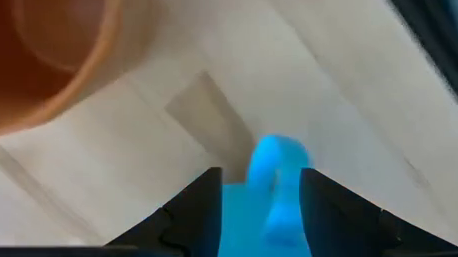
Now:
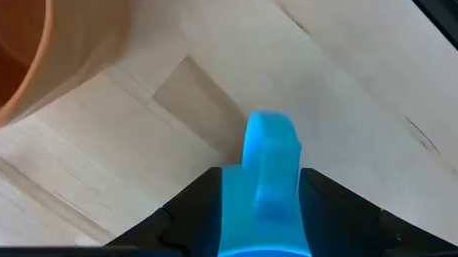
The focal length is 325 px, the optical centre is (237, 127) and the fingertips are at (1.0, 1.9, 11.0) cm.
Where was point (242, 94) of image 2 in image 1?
[252, 114]
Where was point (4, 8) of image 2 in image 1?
[33, 7]
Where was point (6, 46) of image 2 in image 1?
[28, 45]
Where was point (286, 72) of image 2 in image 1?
[296, 98]
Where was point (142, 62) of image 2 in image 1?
[158, 70]
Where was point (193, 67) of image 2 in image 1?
[209, 84]
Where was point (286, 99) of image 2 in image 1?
[293, 123]
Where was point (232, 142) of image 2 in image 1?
[238, 160]
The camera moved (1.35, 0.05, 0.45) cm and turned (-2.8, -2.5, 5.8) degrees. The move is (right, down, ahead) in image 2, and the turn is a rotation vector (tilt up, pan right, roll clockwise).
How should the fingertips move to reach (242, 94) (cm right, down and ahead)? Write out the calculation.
Same point in image 1: (252, 114)
Lens distortion: small
Without the rotation = (252, 114) rotated by (2.8, 2.5, -5.8) degrees = (264, 96)
Parallax in x = 264 − 242 = 22 px
Pixels from centre = 264 − 237 = 27 px
Depth = (focal length × move right − pixels from centre × move ahead) / parallax = (325 × 1.35 − 27 × 0.45) / 22 = (438.75 − 12.15) / 22 = 426.6 / 22 = 19.4 cm
Right of the camera = (x − centre x) × depth / focal length = (242 − 237) × 19.4 / 325 = 0.3 cm
Down from the camera = (y − centre y) × depth / focal length = (94 − 127) × 19.4 / 325 = -2.0 cm
Offset = (right, down, depth) − fingertips = (0.3, -2.0, 19.4) − (1.0, 1.9, 11.0) = (-0.7, -3.9, 8.4) cm
Would the fingertips close on that exact spot? no
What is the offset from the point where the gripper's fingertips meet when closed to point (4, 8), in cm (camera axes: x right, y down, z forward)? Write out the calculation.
Same point in image 1: (33, 7)
Lens distortion: small
Without the rotation = (33, 7) rotated by (2.8, 2.5, -5.8) degrees = (37, 13)
Parallax in x = 37 − 4 = 33 px
Pixels from centre = 37 − 237 = -200 px
Depth = (focal length × move right − pixels from centre × move ahead) / parallax = (325 × 1.35 − (-200) × 0.45) / 33 = (438.75 − (-90)) / 33 = 528.75 / 33 = 16.0 cm
Right of the camera ≈ -11.6 cm
Down from the camera ≈ -6.0 cm
Offset = (right, down, depth) − fingertips = (-11.6, -6.0, 16.0) − (1.0, 1.9, 11.0) = (-12.6, -7.9, 5.0) cm
Would the fingertips close on that exact spot? no
